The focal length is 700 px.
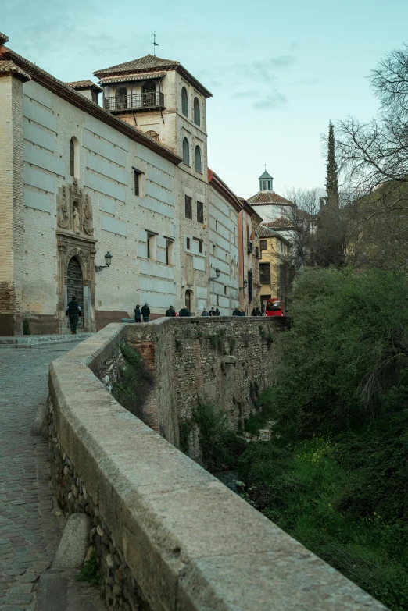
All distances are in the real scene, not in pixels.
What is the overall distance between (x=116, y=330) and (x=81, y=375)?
5219 mm

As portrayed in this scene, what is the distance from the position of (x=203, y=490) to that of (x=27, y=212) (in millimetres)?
22238

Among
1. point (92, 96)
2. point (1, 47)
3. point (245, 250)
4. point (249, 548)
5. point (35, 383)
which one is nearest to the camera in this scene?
point (249, 548)

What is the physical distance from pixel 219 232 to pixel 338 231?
896cm

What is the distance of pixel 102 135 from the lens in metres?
29.7

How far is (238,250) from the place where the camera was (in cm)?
5172

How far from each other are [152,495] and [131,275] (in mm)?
28911

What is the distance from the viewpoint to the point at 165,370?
14852 millimetres

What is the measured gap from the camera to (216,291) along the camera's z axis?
43312mm

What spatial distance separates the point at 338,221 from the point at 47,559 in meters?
35.4

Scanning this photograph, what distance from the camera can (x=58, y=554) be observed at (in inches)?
156

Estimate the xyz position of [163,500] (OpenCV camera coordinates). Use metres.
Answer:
(-0.16, 0.79, 2.83)

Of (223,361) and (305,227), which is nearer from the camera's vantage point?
(223,361)

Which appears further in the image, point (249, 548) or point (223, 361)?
point (223, 361)

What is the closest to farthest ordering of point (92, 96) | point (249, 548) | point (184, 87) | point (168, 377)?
point (249, 548), point (168, 377), point (92, 96), point (184, 87)

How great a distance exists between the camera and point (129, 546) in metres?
2.93

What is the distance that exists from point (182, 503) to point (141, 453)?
84 cm

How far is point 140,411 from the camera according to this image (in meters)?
10.7

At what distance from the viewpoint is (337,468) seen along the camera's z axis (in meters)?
18.9

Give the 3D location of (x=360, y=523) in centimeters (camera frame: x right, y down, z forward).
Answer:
(345, 479, 1546)

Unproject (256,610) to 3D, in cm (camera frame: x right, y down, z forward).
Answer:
(15, 84, 194)

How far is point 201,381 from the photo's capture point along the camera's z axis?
21062 mm
